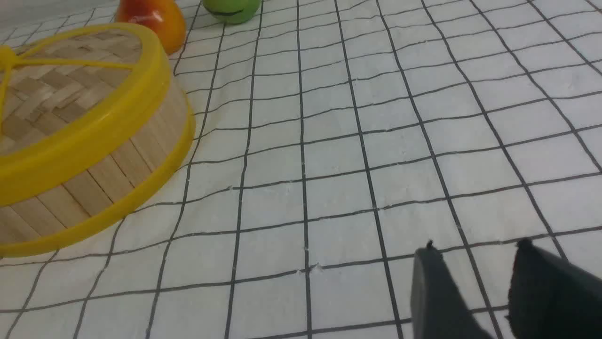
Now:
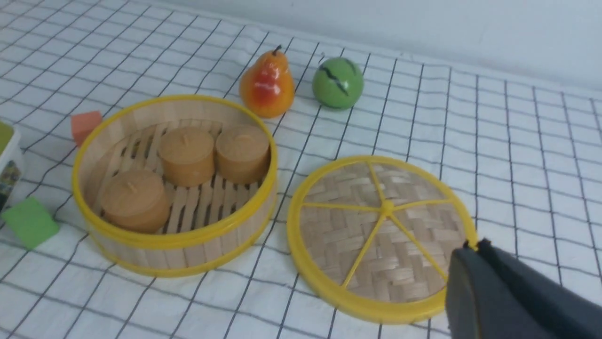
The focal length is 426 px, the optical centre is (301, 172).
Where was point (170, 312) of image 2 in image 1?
[83, 276]
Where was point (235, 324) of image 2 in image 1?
[172, 251]
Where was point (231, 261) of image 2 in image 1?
[153, 195]
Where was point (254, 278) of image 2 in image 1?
[188, 200]
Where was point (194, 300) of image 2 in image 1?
[114, 252]
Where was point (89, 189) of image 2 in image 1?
out of view
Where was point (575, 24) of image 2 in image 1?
out of view
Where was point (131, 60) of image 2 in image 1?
hidden
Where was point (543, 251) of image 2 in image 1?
[529, 34]
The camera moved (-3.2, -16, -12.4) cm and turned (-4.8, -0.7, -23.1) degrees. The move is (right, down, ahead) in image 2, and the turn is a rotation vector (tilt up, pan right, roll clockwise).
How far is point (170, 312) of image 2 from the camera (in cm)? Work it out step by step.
Same point in image 1: (83, 276)
Lens distortion: small
Corrected for the turn = (83, 276) rotated by (4.8, 0.7, 23.1) degrees = (75, 148)
Disparity in y = 148 − 312 = -164 px
Pixels from centre = 148 − 172 = -24 px
Depth = (focal length × move down − pixels from centre × move ahead) / disparity = (426 × (-16) − (-24) × (-12.4)) / (-164) = (-6816 − 297.6) / (-164) = -7113.6 / (-164) = 43.4 cm
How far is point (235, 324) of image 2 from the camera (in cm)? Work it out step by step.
Same point in image 1: (172, 251)
Lens distortion: small
Corrected for the turn = (172, 251) rotated by (4.8, 0.7, 23.1) degrees = (165, 160)
Disparity in y = 160 − 324 = -164 px
Pixels from centre = 160 − 172 = -12 px
Depth = (focal length × move down − pixels from centre × move ahead) / disparity = (426 × (-16) − (-12) × (-12.4)) / (-164) = (-6816 − 148.8) / (-164) = -6964.8 / (-164) = 42.5 cm
